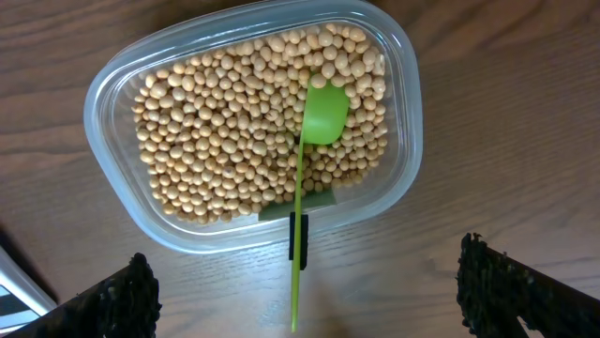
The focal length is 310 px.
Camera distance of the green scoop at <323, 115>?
Estimated at 6.4 in.
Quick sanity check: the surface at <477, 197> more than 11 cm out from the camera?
yes
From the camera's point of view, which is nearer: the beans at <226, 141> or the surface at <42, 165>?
The beans at <226, 141>, by the look of it.
